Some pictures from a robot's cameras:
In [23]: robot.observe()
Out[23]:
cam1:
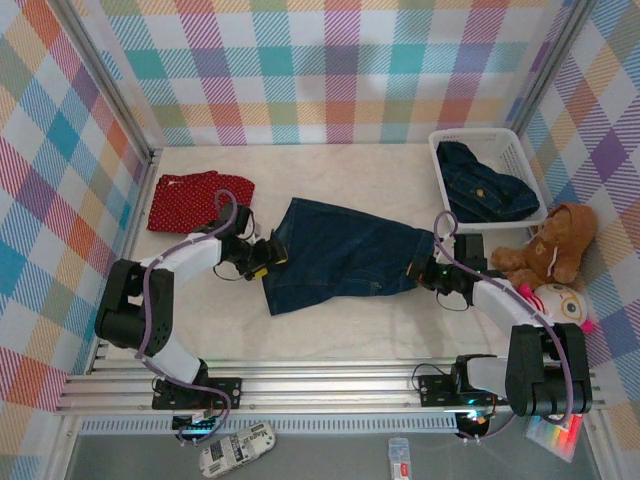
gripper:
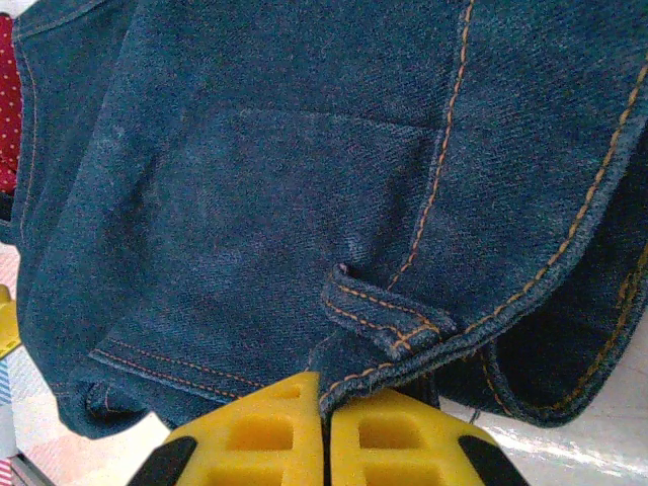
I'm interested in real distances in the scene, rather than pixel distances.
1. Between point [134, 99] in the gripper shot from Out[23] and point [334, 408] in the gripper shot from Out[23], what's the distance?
about 173 mm
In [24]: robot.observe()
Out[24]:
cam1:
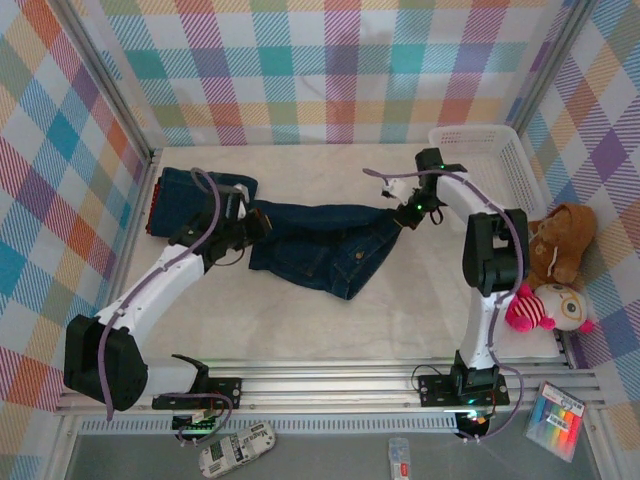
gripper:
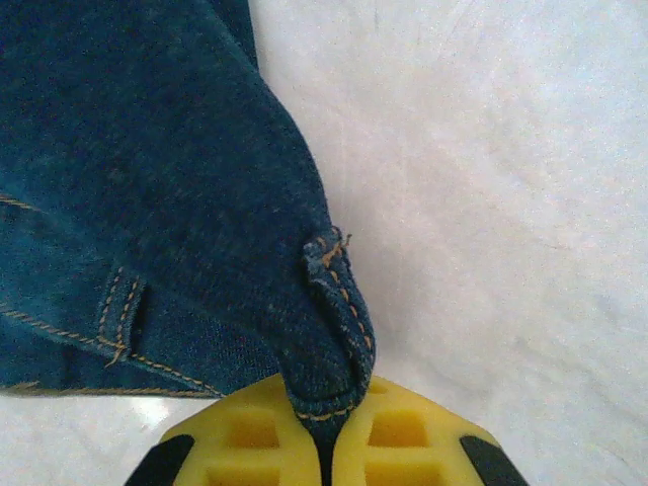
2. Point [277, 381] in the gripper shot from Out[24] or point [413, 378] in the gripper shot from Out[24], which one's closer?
point [277, 381] in the gripper shot from Out[24]
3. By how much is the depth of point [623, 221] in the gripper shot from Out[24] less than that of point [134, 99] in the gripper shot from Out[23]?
45 mm
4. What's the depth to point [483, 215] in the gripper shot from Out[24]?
about 140 mm
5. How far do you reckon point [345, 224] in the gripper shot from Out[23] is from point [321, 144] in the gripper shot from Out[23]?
about 29 mm
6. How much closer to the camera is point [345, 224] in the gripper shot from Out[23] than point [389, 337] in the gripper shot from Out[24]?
20 mm
